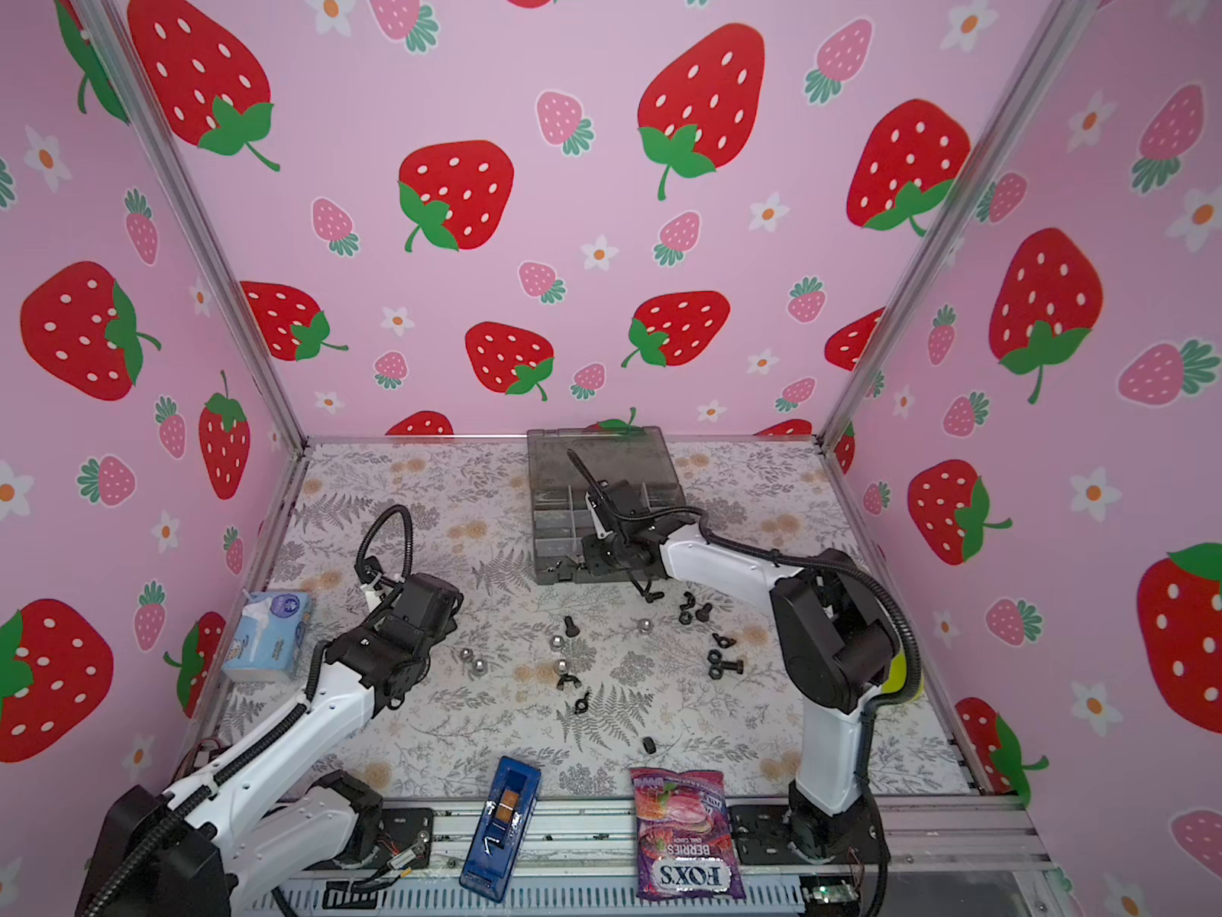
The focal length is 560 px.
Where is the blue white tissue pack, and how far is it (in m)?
(265, 639), 0.867 m
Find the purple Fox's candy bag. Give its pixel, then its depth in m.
(685, 842), 0.728 m
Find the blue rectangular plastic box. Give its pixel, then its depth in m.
(499, 827), 0.712 m
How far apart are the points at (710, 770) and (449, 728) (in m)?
0.391
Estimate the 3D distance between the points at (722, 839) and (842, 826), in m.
0.156
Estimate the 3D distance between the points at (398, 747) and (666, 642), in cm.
45.7
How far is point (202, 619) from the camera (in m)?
0.929
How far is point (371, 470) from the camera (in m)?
1.186
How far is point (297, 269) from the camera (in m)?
0.963
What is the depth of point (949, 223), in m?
0.881
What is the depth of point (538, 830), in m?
0.770
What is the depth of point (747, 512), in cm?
111.0
